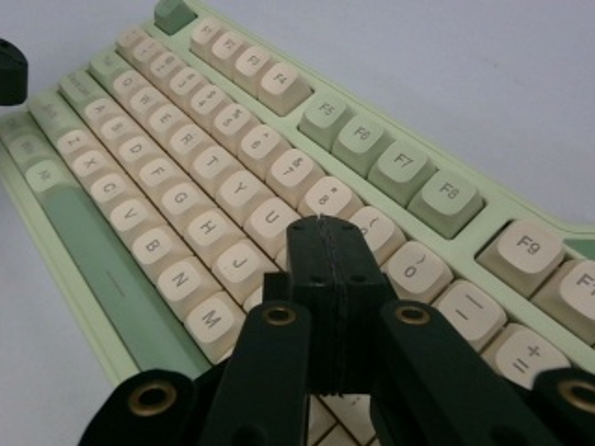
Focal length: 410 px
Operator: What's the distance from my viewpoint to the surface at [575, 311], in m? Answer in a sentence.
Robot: The distance from the camera to the surface at [575, 311] is 0.111 m.
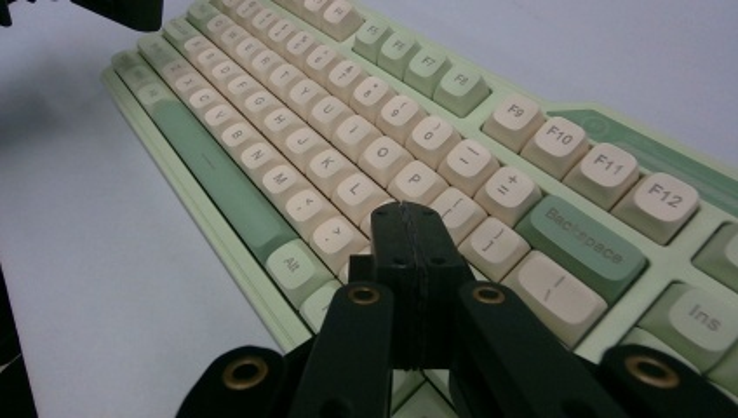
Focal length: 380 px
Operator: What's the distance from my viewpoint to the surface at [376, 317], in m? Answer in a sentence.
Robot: The distance from the camera to the surface at [376, 317] is 0.062 m.
